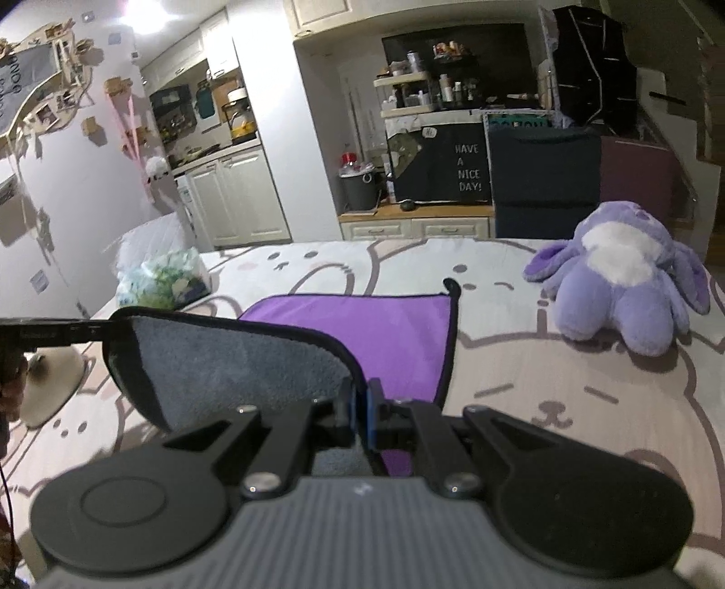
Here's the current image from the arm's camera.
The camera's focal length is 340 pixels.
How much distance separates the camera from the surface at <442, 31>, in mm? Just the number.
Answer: 1582
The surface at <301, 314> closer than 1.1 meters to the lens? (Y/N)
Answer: Y
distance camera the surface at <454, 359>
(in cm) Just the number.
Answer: 31.5
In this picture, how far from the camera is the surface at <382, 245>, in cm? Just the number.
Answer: 55.5
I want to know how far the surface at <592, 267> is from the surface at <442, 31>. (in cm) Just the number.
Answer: 219.9
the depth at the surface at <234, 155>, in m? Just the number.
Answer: 2.223
